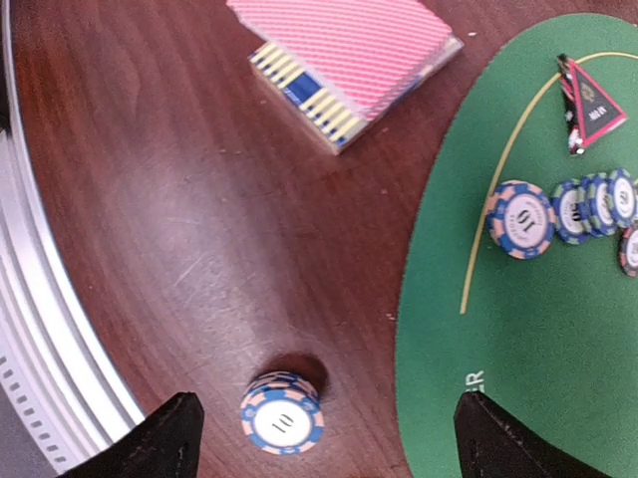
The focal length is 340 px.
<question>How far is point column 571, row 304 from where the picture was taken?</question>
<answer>Roughly 7 inches from the viewpoint.</answer>
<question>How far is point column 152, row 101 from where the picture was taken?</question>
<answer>7 inches.</answer>
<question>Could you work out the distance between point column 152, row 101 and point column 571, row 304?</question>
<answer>About 11 inches apart.</answer>
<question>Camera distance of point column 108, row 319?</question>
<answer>Point column 108, row 319 sits about 7 inches away.</answer>
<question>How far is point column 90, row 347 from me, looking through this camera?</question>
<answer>About 7 inches from the camera.</answer>
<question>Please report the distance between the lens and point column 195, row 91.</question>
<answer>I'd say 7 inches.</answer>
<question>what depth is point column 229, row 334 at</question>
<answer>I'd estimate 7 inches.</answer>
